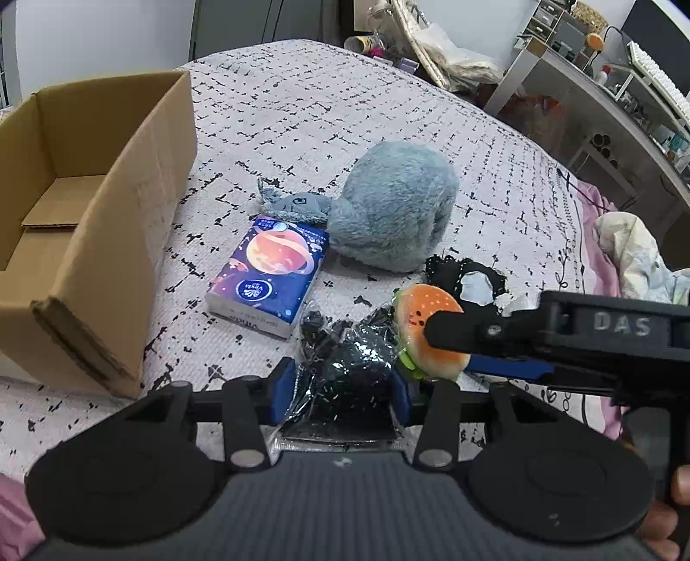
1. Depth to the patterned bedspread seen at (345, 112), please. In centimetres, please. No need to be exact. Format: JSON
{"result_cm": 36}
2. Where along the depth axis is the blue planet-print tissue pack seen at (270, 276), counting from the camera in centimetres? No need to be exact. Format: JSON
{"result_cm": 17}
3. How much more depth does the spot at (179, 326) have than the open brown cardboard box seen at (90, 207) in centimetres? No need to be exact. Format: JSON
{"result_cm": 8}
